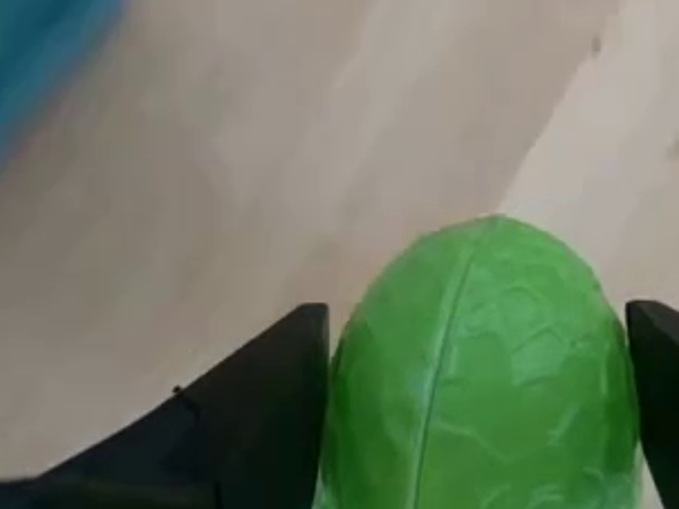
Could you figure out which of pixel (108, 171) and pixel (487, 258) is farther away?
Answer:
Pixel (108, 171).
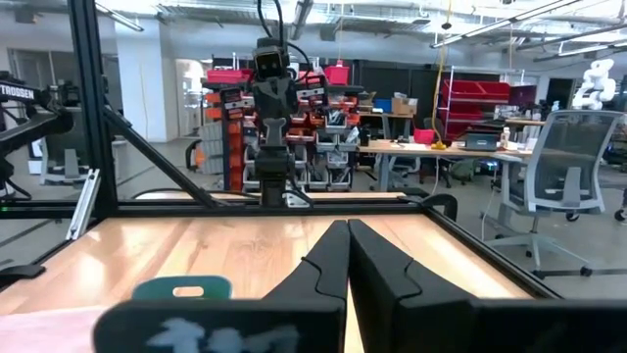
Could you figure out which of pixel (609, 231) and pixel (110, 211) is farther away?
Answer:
Pixel (609, 231).
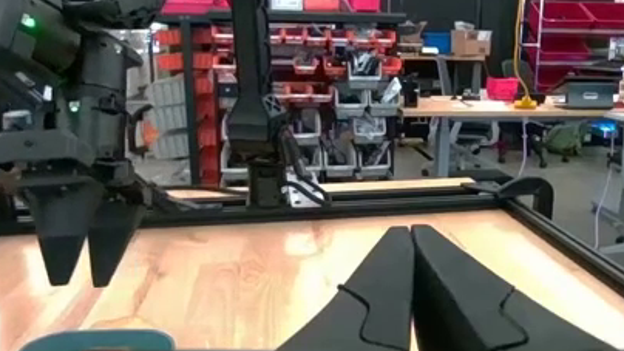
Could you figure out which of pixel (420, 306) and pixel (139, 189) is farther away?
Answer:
Pixel (139, 189).
